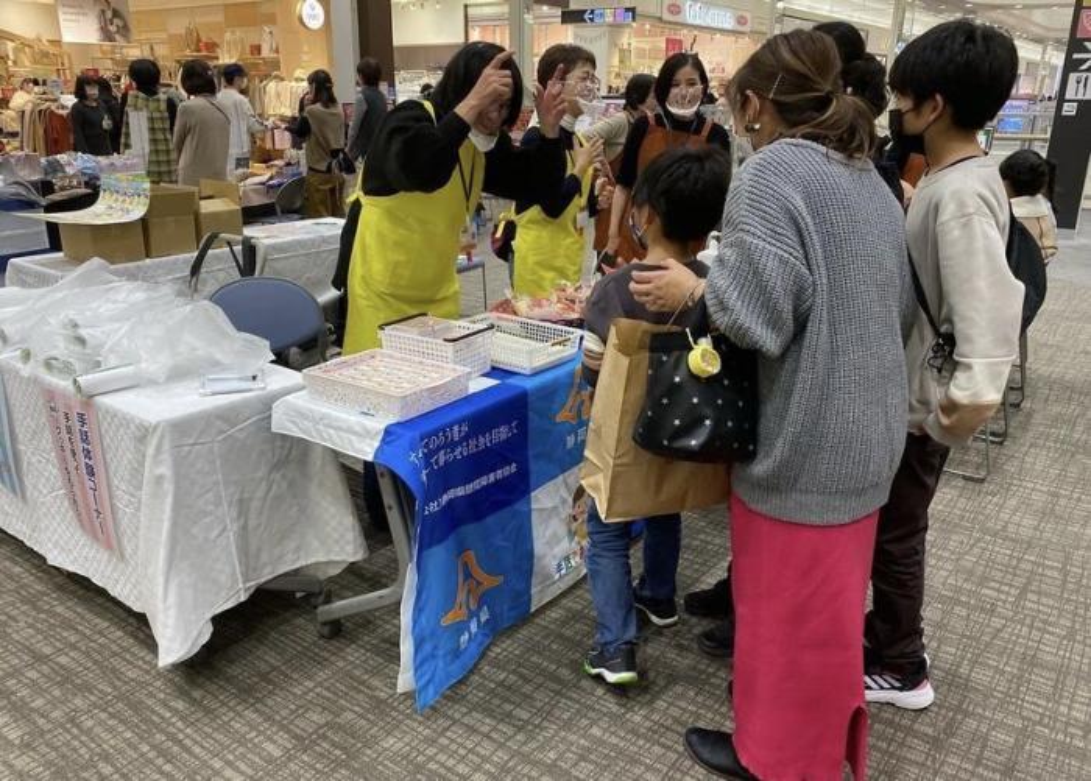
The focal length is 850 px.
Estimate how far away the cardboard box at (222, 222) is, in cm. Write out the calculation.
Opposite edges: (196, 219), (242, 219)
Actual size ≈ 18.4 cm
Size in pixels = 242 − 196 = 46 px
Distance from the camera = focal length × actual size ÷ size in pixels = 850 × 18.4 ÷ 46 = 340.0 cm
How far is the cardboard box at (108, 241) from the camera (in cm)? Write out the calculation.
Opposite edges: (61, 243), (145, 239)
Actual size ≈ 30.4 cm
Size in pixels = √((145 − 61)² + (243 − 239)²) = 84 px
Distance from the camera = focal length × actual size ÷ size in pixels = 850 × 30.4 ÷ 84 = 307.6 cm
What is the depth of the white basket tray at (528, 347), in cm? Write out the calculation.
Opposite edges: (474, 319), (581, 339)
Actual size ≈ 27.4 cm
Size in pixels = √((581 − 474)² + (339 − 319)²) = 109 px
Distance from the camera = focal length × actual size ÷ size in pixels = 850 × 27.4 ÷ 109 = 213.7 cm
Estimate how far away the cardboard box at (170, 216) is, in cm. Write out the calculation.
Opposite edges: (170, 184), (170, 256)
Actual size ≈ 26.9 cm
Size in pixels = 256 − 184 = 72 px
Distance from the camera = focal length × actual size ÷ size in pixels = 850 × 26.9 ÷ 72 = 317.6 cm
